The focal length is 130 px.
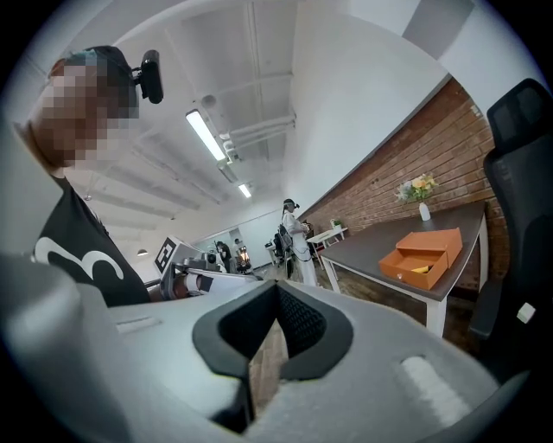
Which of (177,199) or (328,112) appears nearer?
(328,112)

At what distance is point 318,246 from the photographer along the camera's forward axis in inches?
107.35

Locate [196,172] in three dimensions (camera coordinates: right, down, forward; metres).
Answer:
(-2.141, -1.202, 3.061)

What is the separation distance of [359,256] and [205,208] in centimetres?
563.4

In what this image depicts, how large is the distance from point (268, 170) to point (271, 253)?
2934 mm

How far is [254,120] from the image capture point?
6.999 ft

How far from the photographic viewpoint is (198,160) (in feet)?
8.82

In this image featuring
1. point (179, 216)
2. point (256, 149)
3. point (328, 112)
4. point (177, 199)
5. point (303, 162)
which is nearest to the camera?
point (328, 112)

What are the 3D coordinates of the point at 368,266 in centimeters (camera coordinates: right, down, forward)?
(45.2, 24.3, 54.6)

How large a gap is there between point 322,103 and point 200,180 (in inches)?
142.64

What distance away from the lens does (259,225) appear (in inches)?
197.78

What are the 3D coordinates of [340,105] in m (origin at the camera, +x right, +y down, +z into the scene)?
(0.606, -1.061, 0.942)

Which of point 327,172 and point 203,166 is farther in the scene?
point 203,166

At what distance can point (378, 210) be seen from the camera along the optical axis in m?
1.20

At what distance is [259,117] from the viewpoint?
2.05m

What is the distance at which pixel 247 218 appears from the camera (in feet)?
16.58

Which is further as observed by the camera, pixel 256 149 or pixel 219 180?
pixel 219 180

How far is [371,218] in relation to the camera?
1342 millimetres

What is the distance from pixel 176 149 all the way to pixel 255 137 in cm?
166.9

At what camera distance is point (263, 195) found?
5.20 meters

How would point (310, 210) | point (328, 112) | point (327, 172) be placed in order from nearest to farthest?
point (328, 112), point (327, 172), point (310, 210)

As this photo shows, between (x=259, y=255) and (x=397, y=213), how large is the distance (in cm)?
451.5

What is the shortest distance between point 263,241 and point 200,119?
4.23 metres
